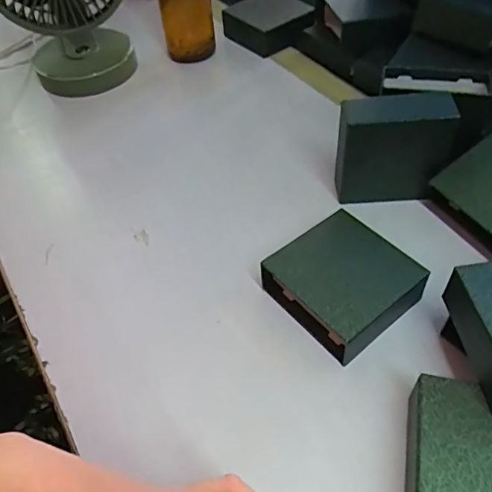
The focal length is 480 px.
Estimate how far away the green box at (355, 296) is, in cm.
38.3
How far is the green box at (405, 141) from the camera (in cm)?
42.9
